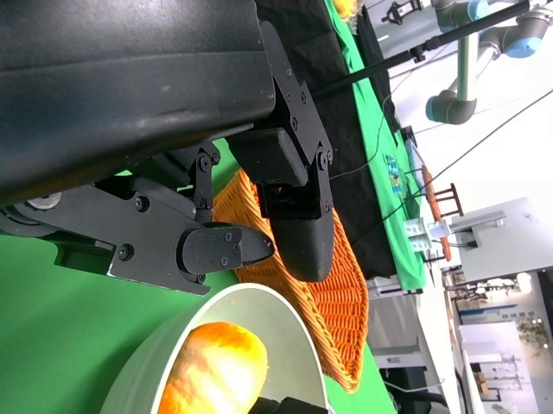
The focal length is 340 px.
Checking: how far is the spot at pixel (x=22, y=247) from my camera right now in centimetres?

~21.4 centimetres

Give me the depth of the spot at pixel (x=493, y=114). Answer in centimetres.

~184.2 centimetres

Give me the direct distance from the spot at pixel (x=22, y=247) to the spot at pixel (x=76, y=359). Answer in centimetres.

~8.3 centimetres

